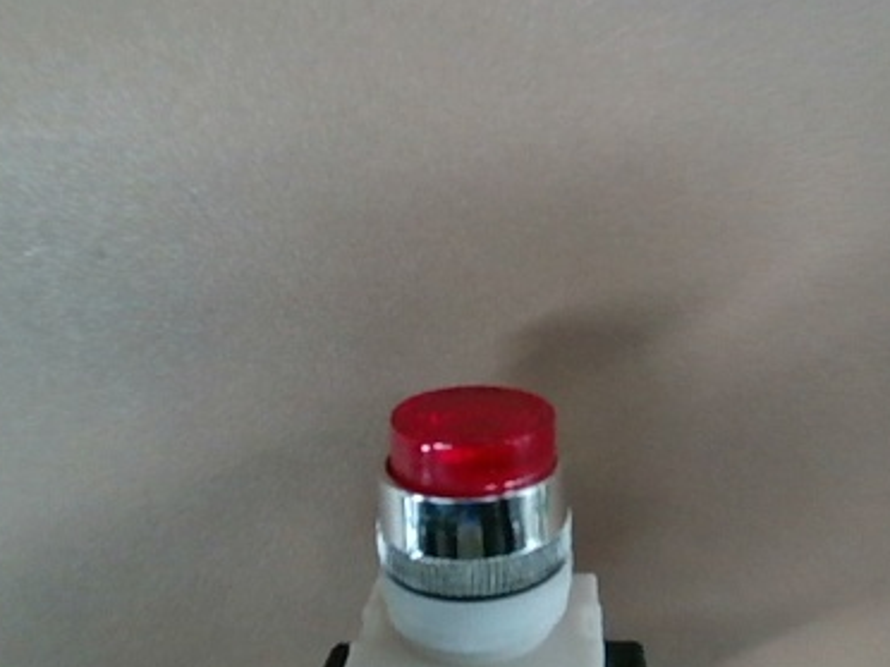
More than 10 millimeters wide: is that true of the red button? yes
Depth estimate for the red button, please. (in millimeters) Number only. 128
